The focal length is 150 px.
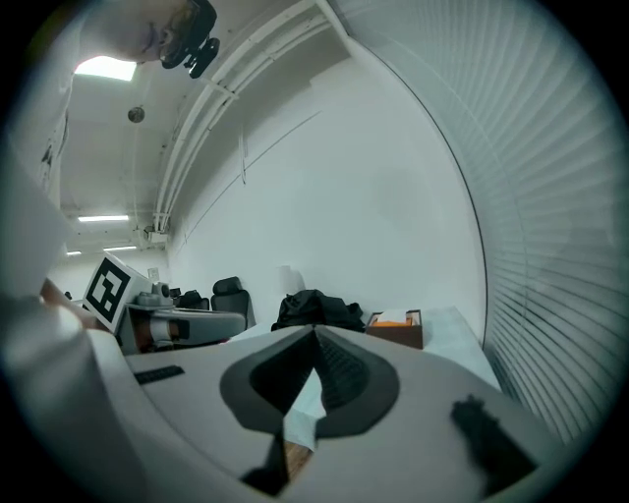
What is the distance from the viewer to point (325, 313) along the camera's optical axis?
2.288 ft

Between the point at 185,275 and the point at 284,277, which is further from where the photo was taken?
the point at 185,275

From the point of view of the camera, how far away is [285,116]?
1.00 meters

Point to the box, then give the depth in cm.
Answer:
(397, 331), 44.1 cm

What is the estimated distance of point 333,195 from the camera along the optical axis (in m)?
0.85

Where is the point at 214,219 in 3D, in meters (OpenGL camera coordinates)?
(-1.268, 0.399, -1.642)

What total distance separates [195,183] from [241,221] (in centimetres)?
184.5

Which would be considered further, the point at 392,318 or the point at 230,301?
the point at 230,301

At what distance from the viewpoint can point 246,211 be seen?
50.38 inches

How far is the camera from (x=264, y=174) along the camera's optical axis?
113.5 centimetres

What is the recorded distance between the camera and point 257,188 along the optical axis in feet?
3.90

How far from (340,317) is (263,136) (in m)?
1.57

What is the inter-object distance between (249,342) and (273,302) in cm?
118.8

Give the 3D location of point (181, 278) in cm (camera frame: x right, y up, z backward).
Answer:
(-335.9, -68.5, -294.4)

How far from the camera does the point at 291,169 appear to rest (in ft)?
3.26

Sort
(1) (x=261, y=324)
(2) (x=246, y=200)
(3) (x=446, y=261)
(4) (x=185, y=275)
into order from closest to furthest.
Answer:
(3) (x=446, y=261) < (1) (x=261, y=324) < (2) (x=246, y=200) < (4) (x=185, y=275)

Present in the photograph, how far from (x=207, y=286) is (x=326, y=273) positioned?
199.1 centimetres

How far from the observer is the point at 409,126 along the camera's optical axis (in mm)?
585
